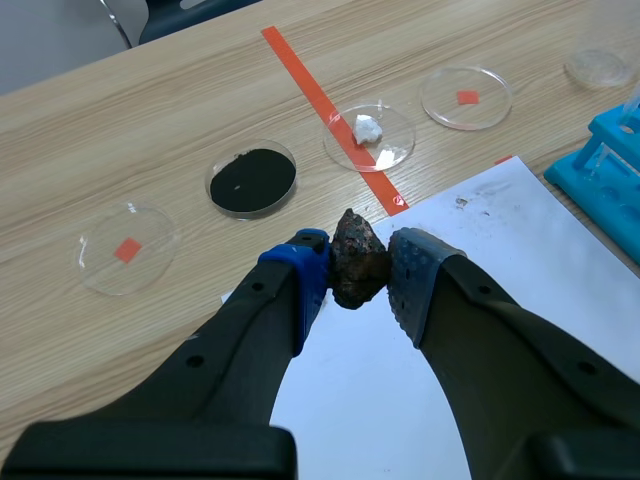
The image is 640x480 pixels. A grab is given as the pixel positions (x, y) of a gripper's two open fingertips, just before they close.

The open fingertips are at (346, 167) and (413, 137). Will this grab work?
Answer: No

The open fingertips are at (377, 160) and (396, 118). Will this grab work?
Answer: No

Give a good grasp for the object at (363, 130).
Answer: [[343, 133], [391, 132]]

